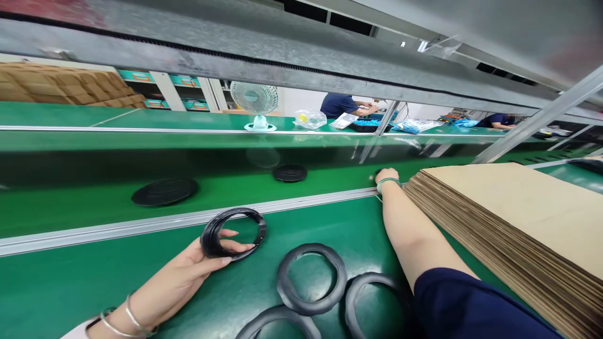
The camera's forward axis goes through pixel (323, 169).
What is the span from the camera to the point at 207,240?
0.794 feet

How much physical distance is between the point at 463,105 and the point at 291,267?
0.584m

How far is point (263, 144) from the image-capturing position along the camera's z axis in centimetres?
99.5

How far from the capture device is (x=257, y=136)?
0.951 m

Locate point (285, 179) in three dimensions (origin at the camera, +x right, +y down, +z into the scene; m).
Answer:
(-0.126, 0.045, 0.488)

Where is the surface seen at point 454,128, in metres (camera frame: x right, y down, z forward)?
(1.988, -0.823, 2.218)

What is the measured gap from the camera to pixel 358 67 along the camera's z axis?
284 mm

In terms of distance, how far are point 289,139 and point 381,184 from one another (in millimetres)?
792

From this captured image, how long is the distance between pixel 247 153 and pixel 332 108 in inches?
35.49

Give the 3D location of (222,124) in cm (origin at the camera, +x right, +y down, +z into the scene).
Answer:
(-133.1, -79.4, 194.2)

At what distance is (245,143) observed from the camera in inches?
38.14

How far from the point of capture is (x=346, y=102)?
4.276ft

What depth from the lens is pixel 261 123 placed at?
0.854 meters

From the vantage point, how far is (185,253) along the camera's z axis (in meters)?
0.225

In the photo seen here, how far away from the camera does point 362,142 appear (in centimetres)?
191.4
